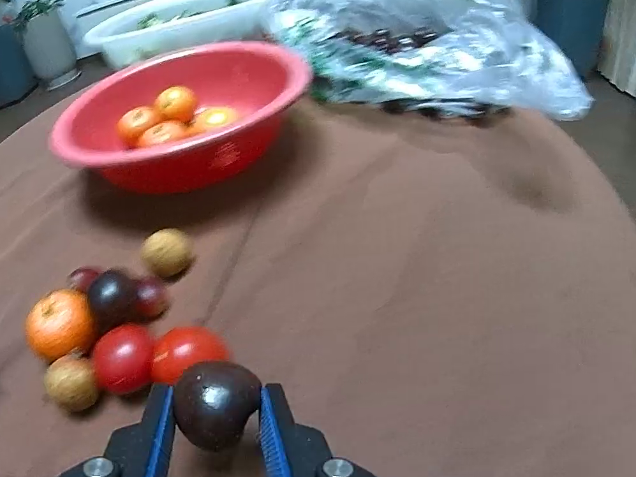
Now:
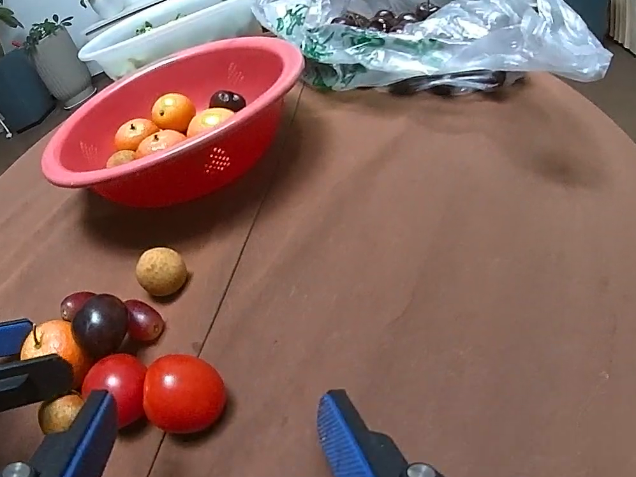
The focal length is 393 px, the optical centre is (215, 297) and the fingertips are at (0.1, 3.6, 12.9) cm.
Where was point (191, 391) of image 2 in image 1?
[206, 358]
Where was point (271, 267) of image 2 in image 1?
[270, 256]
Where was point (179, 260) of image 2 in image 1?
[186, 243]
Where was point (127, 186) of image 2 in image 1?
[133, 171]
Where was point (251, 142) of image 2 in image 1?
[255, 143]
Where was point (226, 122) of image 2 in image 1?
[236, 123]
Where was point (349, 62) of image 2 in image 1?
[348, 78]
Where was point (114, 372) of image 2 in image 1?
[128, 340]
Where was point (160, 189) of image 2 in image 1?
[166, 177]
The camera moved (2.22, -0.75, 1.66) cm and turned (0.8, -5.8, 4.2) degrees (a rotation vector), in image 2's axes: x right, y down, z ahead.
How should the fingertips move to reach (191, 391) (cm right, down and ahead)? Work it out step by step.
Same point in image 1: (206, 358)
Lens distortion: small
Without the rotation = (206, 358) rotated by (-0.8, 5.8, -4.2) degrees = (251, 363)
Disparity in x = 251 - 191 = 60 px
Pixels from centre = 251 - 215 = 36 px
Depth = (focal length * move right - pixels from centre * move ahead) / disparity = (393 * 2.22 - 36 * 1.66) / 60 = (872.46 - 59.76) / 60 = 812.7 / 60 = 13.5 cm
Right of the camera = (x - centre x) * depth / focal length = (191 - 215) * 13.5 / 393 = -0.8 cm
Down from the camera = (y - centre y) * depth / focal length = (391 - 297) * 13.5 / 393 = 3.2 cm
Offset = (right, down, depth) - fingertips = (-0.8, 3.2, 13.5) - (0.1, 3.6, 12.9) = (-0.9, -0.4, 0.6) cm
Between the fingers? maybe
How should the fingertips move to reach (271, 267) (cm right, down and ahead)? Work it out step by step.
Same point in image 1: (270, 256)
Lens distortion: small
Without the rotation = (270, 256) rotated by (-0.8, 5.8, -4.2) degrees = (308, 255)
Disparity in x = 308 - 271 = 37 px
Pixels from centre = 308 - 215 = 93 px
Depth = (focal length * move right - pixels from centre * move ahead) / disparity = (393 * 2.22 - 93 * 1.66) / 37 = (872.46 - 154.38) / 37 = 718.08 / 37 = 19.4 cm
Right of the camera = (x - centre x) * depth / focal length = (271 - 215) * 19.4 / 393 = 2.8 cm
Down from the camera = (y - centre y) * depth / focal length = (267 - 297) * 19.4 / 393 = -1.5 cm
Offset = (right, down, depth) - fingertips = (2.8, -1.5, 19.4) - (0.1, 3.6, 12.9) = (2.7, -5.1, 6.5) cm
Between the fingers? no
